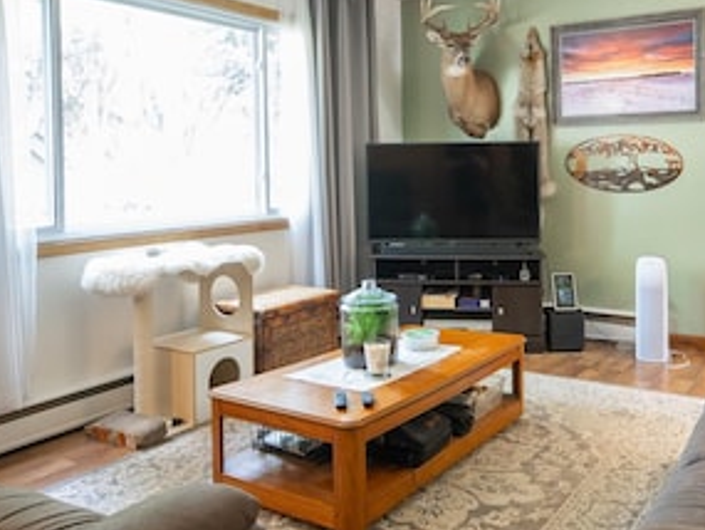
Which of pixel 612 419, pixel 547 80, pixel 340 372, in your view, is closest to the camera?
pixel 340 372

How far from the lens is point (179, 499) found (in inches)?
50.5

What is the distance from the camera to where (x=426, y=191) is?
14.9ft

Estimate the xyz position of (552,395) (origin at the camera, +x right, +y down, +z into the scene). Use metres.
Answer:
(1.00, 0.63, 3.53)

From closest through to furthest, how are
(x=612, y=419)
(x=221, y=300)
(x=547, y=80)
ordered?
(x=612, y=419)
(x=221, y=300)
(x=547, y=80)

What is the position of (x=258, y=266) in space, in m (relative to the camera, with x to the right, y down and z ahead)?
(-0.46, -0.01, 3.60)

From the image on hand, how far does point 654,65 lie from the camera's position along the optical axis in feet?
14.0

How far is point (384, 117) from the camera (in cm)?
517

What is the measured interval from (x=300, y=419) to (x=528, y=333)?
95.7 inches

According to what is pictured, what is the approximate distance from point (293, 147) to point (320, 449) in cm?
223

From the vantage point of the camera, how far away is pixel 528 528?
2.28 metres

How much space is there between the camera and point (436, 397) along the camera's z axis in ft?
8.24

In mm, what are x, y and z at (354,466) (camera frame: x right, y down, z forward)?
(16, 596, 2216)

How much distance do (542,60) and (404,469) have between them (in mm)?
3161

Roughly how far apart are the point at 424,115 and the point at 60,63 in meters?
2.76

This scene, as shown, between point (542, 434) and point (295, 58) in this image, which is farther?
point (295, 58)

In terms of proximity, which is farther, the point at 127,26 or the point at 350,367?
the point at 127,26

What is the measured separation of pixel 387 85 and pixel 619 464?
3.32 meters

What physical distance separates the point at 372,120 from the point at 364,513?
3.16 metres

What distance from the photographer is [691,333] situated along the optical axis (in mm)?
4382

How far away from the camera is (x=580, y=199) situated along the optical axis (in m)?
4.67

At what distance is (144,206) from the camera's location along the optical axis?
3774 millimetres

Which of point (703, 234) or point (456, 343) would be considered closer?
point (456, 343)
